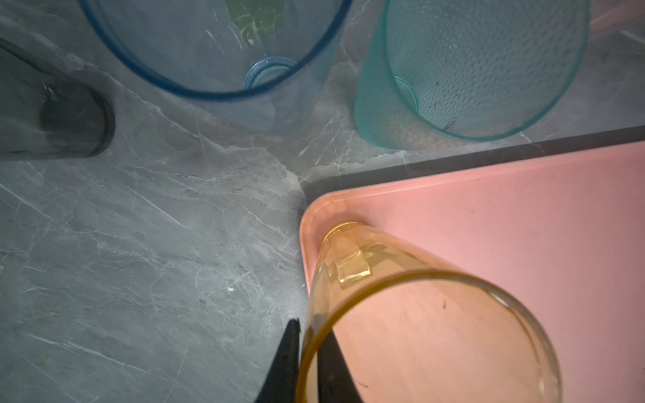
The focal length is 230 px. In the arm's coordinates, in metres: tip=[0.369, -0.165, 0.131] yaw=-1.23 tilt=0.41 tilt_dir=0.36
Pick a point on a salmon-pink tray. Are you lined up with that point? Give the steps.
Salmon-pink tray: at (538, 224)
Spot straight below the gripper: (307, 334)
Gap right in the image ≈ 0.210 m
Gap up in the image ≈ 0.025 m
Image right, in the arm's axes = (cos(yaw), sin(yaw)) = (cos(-1.23), sin(-1.23)) = (0.334, -0.942)
Image up, in the arm's axes = (-sin(yaw), cos(yaw)) = (0.942, 0.334)
Move = gap right * image right + gap up * image up = 0.210 * (0.334, -0.942) + 0.025 * (0.942, 0.334) = (0.094, -0.189) m
New position = tip + move = (0.369, -0.165) + (0.094, -0.189) = (0.463, -0.354) m
Distance to move = sqrt(0.094^2 + (-0.189)^2) = 0.211 m
Lined up (within 0.02 m)? 0.211 >= 0.02, so no
